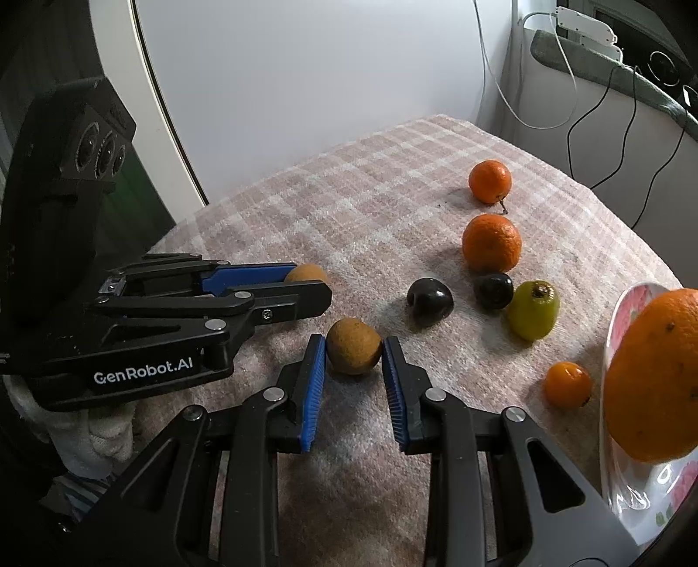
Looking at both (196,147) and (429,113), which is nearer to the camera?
(196,147)

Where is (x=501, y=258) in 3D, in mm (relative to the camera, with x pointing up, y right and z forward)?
(10, 89, 141)

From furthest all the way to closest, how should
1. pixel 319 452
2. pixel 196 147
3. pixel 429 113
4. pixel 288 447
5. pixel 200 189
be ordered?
pixel 429 113 → pixel 200 189 → pixel 196 147 → pixel 319 452 → pixel 288 447

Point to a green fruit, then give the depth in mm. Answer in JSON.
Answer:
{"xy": [532, 309], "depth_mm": 116}

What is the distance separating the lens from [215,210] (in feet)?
0.755

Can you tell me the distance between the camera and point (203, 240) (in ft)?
0.664

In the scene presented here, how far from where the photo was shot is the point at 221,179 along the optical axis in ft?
0.837

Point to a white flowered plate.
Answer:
[632, 492]

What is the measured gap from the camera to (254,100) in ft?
0.716

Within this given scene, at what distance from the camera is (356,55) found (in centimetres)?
23.7

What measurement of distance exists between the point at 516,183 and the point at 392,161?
0.128m

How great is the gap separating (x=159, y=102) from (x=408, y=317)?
27.6 cm

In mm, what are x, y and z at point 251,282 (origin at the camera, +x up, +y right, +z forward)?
(-4, -56, 144)

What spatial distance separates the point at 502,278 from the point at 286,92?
0.267 m

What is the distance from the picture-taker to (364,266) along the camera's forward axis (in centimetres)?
16.9

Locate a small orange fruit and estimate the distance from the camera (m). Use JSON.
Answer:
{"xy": [567, 384], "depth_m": 0.092}

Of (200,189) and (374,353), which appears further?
(200,189)

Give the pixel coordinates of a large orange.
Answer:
(654, 379)

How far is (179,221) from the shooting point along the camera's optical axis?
243 millimetres

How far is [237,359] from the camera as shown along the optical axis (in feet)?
0.442

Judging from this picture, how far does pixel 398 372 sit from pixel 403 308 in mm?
61
